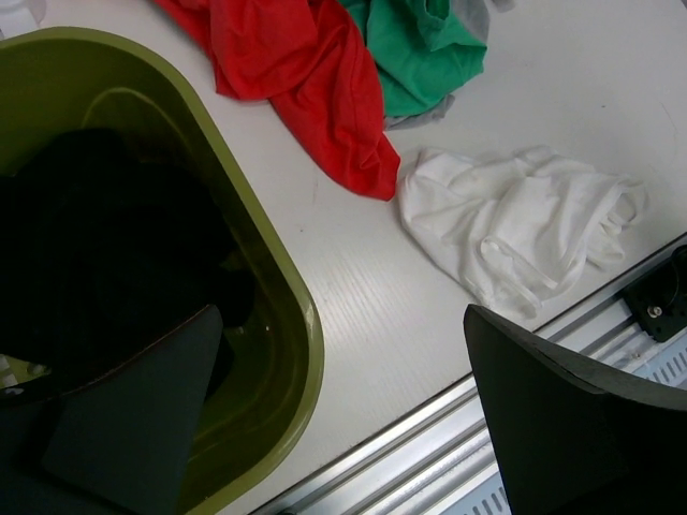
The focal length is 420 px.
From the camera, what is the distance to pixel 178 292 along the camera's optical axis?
0.955 feet

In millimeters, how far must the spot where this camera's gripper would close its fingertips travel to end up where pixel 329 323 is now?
254

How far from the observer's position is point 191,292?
29.5cm

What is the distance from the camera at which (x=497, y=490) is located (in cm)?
39.6

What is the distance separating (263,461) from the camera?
0.213 metres

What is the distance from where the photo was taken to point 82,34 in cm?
23.5

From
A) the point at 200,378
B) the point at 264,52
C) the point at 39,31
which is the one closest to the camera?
the point at 200,378

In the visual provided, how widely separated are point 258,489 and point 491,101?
47.2 cm

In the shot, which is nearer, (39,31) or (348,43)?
(39,31)

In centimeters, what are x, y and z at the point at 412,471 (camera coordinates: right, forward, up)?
(6.1, 38.5, -19.1)

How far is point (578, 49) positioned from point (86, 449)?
0.646 meters

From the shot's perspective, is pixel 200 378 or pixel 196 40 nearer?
pixel 200 378

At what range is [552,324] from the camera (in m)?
0.445

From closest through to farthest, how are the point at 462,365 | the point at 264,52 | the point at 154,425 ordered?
the point at 154,425, the point at 264,52, the point at 462,365

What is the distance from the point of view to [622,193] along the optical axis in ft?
1.622

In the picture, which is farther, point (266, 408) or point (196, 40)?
point (196, 40)

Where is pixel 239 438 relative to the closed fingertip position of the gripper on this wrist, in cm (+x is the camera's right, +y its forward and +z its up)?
(-7.0, 13.4, -10.1)

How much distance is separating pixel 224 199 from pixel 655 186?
51.8 centimetres

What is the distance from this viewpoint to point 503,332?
0.114 metres

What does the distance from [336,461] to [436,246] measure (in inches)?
8.89

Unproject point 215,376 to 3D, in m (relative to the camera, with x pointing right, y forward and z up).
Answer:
(-0.097, 0.309, -0.082)

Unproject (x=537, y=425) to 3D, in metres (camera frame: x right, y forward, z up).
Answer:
(0.043, 0.094, -0.036)

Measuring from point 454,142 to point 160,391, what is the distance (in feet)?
1.421

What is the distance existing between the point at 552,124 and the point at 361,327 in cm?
33.7

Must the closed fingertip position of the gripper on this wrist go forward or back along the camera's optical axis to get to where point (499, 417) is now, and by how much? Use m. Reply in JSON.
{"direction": "back", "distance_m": 0.033}

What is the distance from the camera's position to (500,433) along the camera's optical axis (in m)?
0.116

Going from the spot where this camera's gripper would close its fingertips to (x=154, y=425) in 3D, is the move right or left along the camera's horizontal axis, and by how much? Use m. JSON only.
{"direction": "left", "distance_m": 0.044}
